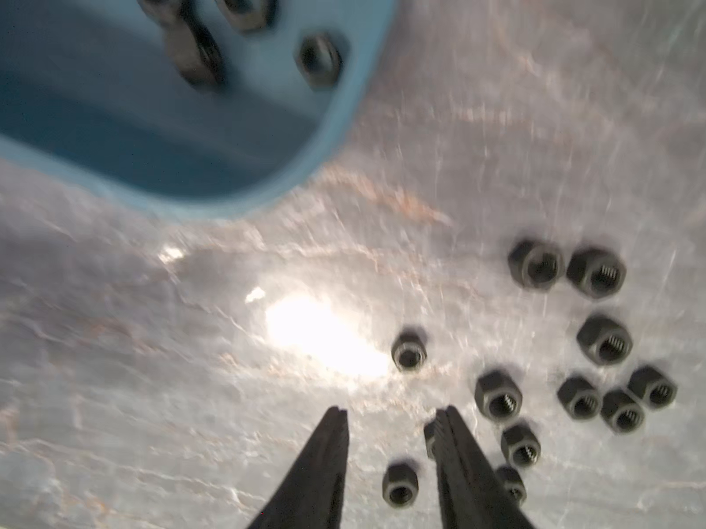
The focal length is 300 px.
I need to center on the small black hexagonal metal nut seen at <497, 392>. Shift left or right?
right
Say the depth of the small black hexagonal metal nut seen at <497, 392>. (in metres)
0.168
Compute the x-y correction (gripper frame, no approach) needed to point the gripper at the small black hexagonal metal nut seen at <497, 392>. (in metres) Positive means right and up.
0.061, -0.051
